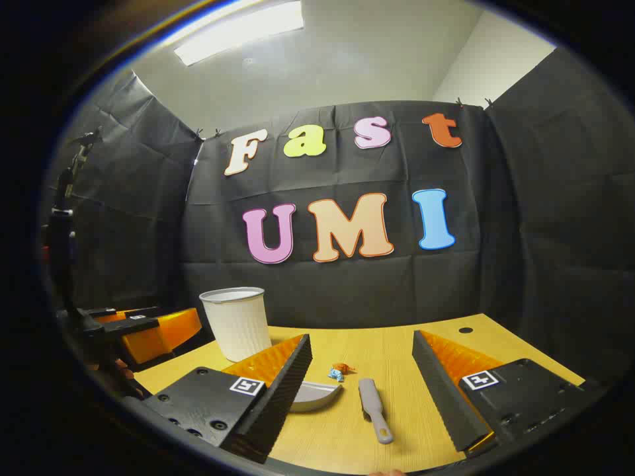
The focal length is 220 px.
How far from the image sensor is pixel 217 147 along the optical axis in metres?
1.262

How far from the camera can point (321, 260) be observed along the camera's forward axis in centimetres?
98.3

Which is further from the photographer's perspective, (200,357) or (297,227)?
(297,227)

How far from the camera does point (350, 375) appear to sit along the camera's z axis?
0.485 m

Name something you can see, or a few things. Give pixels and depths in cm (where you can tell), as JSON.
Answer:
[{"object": "trash", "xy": [338, 374], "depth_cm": 47.1}, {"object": "dustpan", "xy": [313, 395], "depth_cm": 36.7}, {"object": "small grey broom", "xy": [374, 406]}]

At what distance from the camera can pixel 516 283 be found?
2.362ft

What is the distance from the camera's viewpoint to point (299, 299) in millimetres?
992

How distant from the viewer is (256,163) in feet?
3.766

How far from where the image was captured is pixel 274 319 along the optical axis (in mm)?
1018

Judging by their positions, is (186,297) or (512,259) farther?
(186,297)

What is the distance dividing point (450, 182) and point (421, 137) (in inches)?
13.10

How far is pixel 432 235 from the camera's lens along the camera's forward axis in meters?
0.864

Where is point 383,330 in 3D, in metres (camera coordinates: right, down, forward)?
(0.271, 0.464, 0.811)

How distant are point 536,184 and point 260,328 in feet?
4.654

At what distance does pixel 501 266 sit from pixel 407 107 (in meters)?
1.158

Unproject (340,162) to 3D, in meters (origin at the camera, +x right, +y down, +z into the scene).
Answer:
(0.103, -0.438, 1.013)

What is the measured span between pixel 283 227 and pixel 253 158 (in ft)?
1.790
